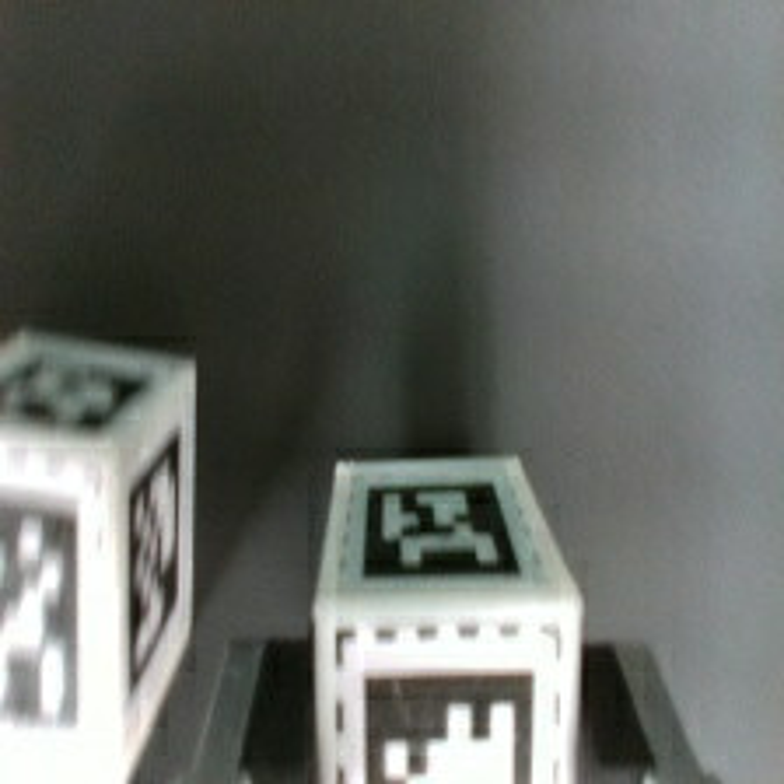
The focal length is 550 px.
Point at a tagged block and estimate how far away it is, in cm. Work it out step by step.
Location: (449, 666)
Endpoints: (316, 621), (579, 621)
Size in the image = 579 - 316 = 263 px
Real size ≈ 3.1 cm
Distance = focal length · real size / size in the image = 550 · 3.1 / 263 = 6.5 cm
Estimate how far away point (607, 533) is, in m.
0.113
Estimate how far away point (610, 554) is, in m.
0.114
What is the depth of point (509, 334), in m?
0.106
